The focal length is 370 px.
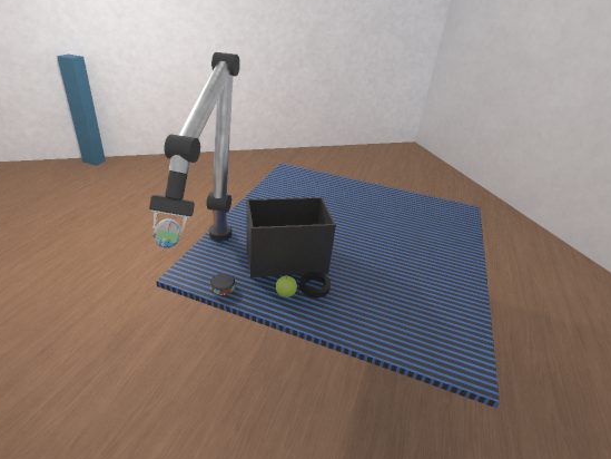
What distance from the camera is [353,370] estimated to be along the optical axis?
201.4 cm

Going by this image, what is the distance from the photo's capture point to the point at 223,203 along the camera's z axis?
1458 millimetres

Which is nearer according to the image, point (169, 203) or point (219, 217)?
point (169, 203)

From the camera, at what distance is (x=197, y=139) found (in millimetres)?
1076

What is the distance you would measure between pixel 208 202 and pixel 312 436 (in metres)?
1.135

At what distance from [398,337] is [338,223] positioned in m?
0.660

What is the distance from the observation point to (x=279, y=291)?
128.8 cm

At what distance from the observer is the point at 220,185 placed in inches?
56.85

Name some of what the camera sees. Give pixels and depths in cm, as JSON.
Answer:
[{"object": "can", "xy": [223, 284], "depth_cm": 129.2}, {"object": "jar", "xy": [167, 233], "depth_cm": 105.8}]

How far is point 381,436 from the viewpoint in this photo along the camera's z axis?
1745 mm

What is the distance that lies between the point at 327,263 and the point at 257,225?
0.318 metres

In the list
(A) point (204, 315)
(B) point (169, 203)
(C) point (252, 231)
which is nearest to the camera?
(B) point (169, 203)

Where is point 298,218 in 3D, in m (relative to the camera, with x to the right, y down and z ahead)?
(-0.029, -0.043, 1.517)

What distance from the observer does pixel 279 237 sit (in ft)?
4.300

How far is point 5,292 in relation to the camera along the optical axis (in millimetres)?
2207

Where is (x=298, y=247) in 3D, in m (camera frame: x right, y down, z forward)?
(-0.026, 0.066, 1.353)

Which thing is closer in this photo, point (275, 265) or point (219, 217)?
point (275, 265)

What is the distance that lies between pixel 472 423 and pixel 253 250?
138.5cm
